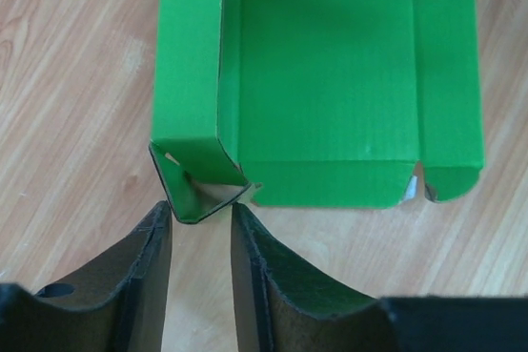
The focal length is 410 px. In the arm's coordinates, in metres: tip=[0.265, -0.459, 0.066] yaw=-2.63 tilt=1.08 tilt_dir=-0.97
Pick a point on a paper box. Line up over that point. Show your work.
Paper box: pixel (318, 77)
Spot straight below the gripper: (200, 211)
Gap right in the picture ≈ 0.049 m
Gap up in the picture ≈ 0.065 m
Picture right, in the arm's axes = (cos(yaw), sin(yaw)) = (cos(-2.63), sin(-2.63)) = (-0.872, -0.490)
Picture up, in the arm's axes = (-sin(yaw), cos(yaw)) = (0.490, -0.872)
Move = gap right * picture right + gap up * picture up = 0.049 * (-0.872, -0.490) + 0.065 * (0.490, -0.872) = (-0.011, -0.081) m
New position = tip + move = (0.265, -0.459) + (-0.011, -0.081) = (0.254, -0.540) m
Distance to move = sqrt((-0.011)^2 + (-0.081)^2) = 0.082 m
Lined up before moving (within 0.02 m)? 0.082 >= 0.02, so no
